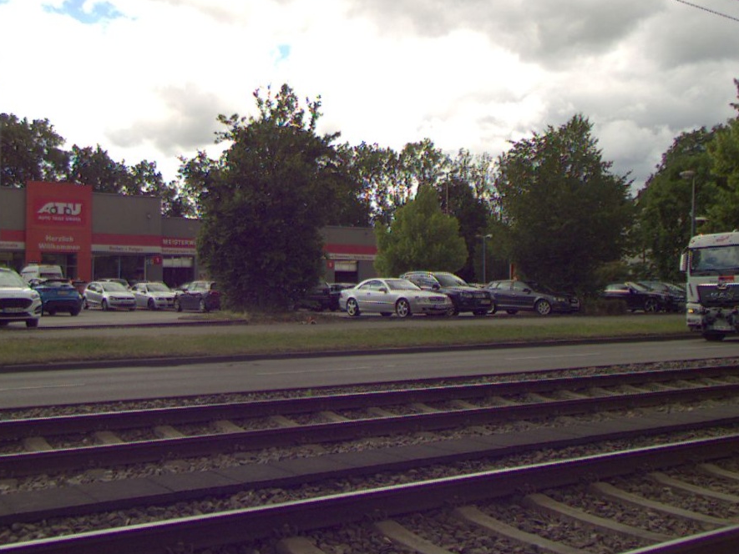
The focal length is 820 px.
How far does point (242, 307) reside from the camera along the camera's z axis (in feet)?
83.4

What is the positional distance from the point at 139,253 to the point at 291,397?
193 feet

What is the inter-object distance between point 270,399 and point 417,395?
6.62 ft

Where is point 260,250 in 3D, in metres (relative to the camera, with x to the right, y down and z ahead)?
(-3.45, -0.80, 25.49)

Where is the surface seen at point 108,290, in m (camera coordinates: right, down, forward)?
(-12.96, 0.67, 39.53)

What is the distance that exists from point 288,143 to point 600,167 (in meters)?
17.3

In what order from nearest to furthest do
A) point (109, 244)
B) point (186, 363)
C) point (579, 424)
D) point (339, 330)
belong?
1. point (579, 424)
2. point (186, 363)
3. point (339, 330)
4. point (109, 244)

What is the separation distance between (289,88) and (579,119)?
14764mm

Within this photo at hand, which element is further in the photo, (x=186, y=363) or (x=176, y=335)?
(x=176, y=335)

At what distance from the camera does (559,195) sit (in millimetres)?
35288

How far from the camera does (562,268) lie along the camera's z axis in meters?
36.6

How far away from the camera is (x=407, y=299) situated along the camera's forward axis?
95.6ft

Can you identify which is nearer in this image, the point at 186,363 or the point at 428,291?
the point at 186,363

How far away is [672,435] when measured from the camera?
8015 mm

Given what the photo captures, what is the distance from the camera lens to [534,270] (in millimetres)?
38348

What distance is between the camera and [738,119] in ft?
118

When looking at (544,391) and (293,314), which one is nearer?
(544,391)

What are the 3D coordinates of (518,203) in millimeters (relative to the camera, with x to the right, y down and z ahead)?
(6075, -2979, 35761)

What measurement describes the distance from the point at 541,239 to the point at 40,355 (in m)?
25.7

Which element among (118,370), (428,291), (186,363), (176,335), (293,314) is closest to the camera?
(118,370)

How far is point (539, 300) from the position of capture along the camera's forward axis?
3451 centimetres

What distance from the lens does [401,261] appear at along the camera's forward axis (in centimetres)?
5165

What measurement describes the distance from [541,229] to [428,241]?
1339 centimetres
